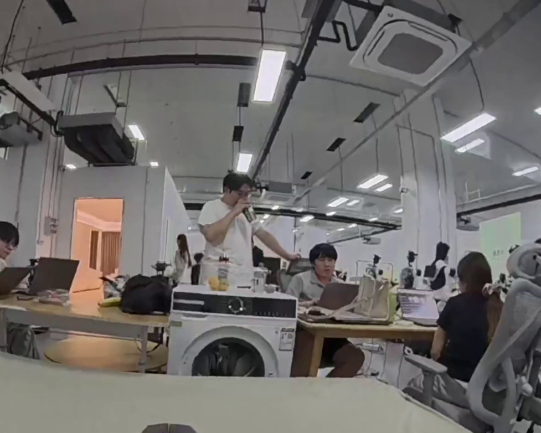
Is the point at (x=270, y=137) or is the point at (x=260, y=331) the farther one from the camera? The point at (x=270, y=137).
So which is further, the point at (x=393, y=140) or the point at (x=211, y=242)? The point at (x=393, y=140).
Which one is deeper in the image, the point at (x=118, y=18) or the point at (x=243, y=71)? The point at (x=243, y=71).
